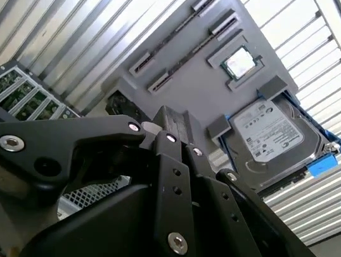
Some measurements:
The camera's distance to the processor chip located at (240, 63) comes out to 34.0 centimeters.
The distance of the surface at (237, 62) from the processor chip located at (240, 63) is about 0.3 centimeters.
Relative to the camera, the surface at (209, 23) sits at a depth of 32.3 centimeters.
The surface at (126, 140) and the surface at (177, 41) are 26.0 centimeters apart.
